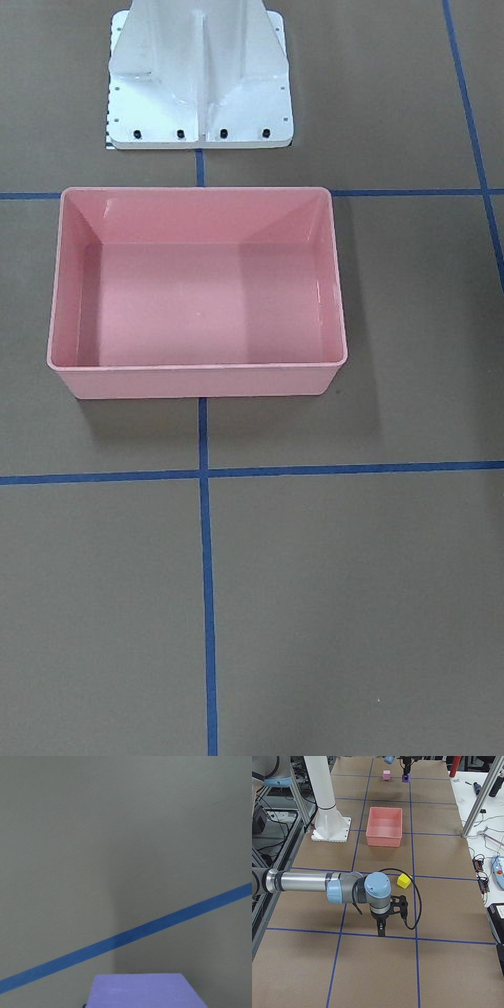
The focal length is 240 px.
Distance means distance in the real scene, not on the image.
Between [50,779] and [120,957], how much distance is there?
177mm

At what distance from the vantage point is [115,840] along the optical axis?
228 mm

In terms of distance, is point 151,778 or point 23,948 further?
point 151,778

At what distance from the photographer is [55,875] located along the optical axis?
22.0 centimetres

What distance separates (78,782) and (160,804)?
8.0cm

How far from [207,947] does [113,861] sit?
115mm

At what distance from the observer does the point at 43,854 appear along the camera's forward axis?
8.74 inches

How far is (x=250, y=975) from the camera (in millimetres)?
219

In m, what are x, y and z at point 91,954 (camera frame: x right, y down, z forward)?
(-0.031, 0.064, 0.214)

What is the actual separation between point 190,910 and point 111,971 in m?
0.09

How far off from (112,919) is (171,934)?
0.177ft

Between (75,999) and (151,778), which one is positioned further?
(151,778)

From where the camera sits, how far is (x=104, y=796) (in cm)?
23.1

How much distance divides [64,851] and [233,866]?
6.20 inches

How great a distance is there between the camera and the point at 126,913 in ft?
0.72

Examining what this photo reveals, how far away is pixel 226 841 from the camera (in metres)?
0.23

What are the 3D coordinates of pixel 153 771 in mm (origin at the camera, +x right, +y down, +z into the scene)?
(26, -106, 235)

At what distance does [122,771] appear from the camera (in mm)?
234

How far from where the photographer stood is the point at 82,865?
22.3 cm

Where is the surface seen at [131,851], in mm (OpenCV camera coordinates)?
(6, -29, 227)
